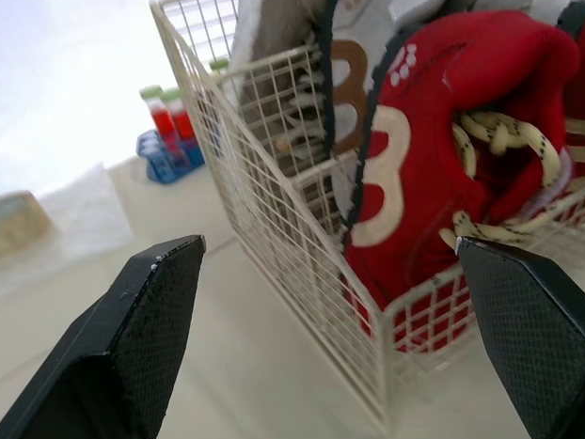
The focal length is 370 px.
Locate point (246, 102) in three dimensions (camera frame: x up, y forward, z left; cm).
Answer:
(7.8, 24.9, 3.1)

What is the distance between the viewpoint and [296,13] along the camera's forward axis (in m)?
0.225

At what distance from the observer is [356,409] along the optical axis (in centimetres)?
22.8

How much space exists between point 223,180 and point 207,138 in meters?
0.039

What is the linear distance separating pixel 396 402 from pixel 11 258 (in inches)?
20.52

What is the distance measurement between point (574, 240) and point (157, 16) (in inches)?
14.14

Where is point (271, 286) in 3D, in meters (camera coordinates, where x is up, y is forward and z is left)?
(-0.059, 0.328, 0.019)

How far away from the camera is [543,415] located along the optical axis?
0.213 feet

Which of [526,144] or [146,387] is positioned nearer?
[146,387]

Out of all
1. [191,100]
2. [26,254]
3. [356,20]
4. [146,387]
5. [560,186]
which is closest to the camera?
[146,387]

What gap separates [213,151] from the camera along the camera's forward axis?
11.37 inches

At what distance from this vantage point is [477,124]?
0.405 ft

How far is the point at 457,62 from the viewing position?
0.384ft

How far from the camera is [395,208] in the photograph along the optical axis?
0.477 feet

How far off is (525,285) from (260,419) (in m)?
0.212

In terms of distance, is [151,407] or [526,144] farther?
[526,144]

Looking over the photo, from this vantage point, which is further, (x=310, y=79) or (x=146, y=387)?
(x=310, y=79)

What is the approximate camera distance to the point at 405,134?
136 mm

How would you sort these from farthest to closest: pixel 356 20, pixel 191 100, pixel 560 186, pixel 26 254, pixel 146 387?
pixel 26 254 → pixel 191 100 → pixel 356 20 → pixel 560 186 → pixel 146 387

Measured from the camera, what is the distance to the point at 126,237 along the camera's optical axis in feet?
1.528

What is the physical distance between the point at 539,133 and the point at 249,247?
28.2 cm

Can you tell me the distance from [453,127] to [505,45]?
0.093 ft

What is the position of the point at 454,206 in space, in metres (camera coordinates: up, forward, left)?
(0.005, 0.127, -0.056)
